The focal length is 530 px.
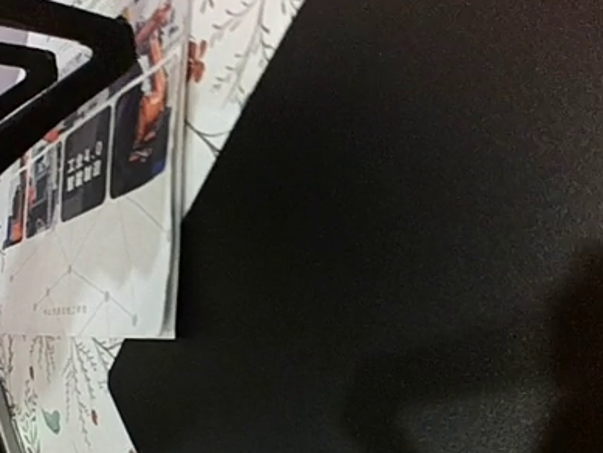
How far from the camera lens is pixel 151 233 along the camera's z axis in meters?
0.19

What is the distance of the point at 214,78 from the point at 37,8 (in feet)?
0.21

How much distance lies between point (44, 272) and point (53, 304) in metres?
0.02

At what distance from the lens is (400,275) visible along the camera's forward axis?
0.12 meters

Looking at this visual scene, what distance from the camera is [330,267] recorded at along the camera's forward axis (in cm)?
13.0

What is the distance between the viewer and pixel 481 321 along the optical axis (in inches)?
3.99

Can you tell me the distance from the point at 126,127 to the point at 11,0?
96 mm

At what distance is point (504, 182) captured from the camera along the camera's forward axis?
4.01 inches

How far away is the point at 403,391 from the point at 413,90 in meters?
0.07

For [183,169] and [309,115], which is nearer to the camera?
[309,115]

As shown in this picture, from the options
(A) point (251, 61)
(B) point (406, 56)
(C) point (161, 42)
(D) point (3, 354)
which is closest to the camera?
(B) point (406, 56)

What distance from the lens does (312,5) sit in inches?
5.74

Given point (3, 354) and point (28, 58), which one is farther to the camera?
point (3, 354)

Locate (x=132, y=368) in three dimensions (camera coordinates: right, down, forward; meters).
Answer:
(-0.064, 0.053, 0.188)

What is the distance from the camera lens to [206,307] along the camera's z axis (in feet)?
0.53

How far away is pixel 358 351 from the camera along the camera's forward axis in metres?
0.12

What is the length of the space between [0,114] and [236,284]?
14.1cm

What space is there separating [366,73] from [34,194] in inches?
9.23

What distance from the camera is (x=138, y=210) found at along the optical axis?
7.73 inches

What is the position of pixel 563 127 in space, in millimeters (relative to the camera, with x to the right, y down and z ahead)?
(51, -20, 94)

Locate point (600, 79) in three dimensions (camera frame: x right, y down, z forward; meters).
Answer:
(0.058, -0.029, 0.090)

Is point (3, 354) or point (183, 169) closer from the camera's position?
point (183, 169)

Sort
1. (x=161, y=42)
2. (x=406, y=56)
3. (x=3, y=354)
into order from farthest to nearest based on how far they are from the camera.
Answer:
(x=3, y=354) > (x=161, y=42) > (x=406, y=56)
